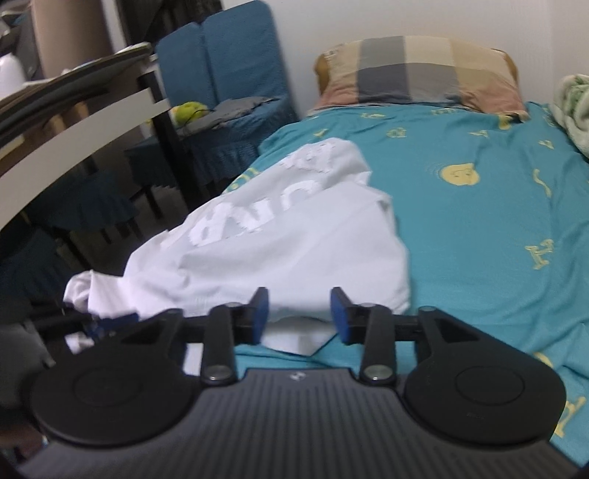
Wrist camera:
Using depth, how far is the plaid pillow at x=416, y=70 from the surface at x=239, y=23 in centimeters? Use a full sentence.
distance from the plaid pillow at x=416, y=70 to the surface at x=239, y=23 is roughly 85.8 cm

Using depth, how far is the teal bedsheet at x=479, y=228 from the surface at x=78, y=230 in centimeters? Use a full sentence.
distance from the teal bedsheet at x=479, y=228 to the surface at x=78, y=230 is roughly 124.6 cm

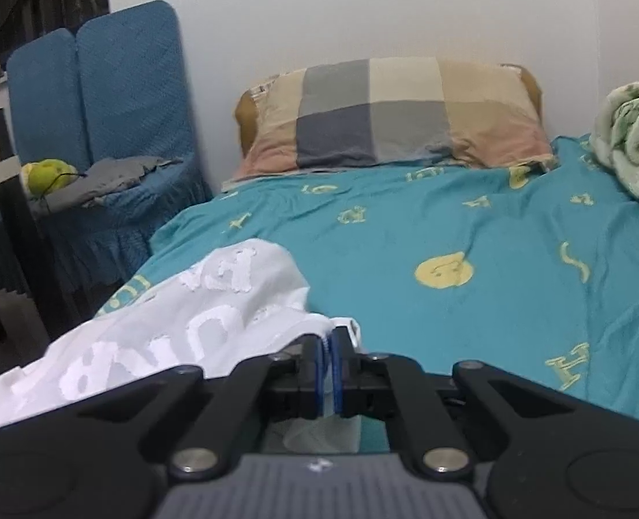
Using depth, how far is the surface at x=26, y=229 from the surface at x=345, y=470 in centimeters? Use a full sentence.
distance from the surface at x=26, y=229 to the surface at x=345, y=470 is roughly 88.4 cm

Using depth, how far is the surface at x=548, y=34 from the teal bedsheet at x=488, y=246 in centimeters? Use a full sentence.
distance from the surface at x=548, y=34 to the teal bedsheet at x=488, y=246 is roughly 89.5 cm

